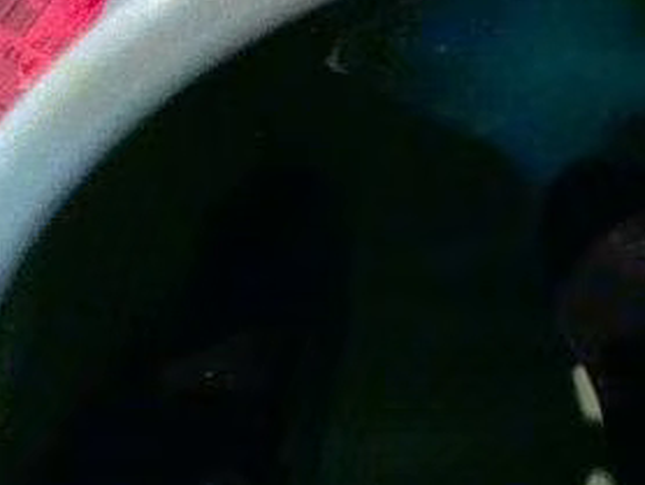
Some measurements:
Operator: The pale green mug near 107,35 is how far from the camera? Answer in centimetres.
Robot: Roughly 5.4 centimetres
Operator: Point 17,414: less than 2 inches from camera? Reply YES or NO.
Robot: NO
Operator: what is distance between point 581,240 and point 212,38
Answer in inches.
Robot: Roughly 1.8 inches
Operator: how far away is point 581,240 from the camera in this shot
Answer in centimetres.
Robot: Roughly 8.6 centimetres
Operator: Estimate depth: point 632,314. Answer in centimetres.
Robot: Roughly 7.9 centimetres
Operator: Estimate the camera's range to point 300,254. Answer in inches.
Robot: Roughly 3.2 inches
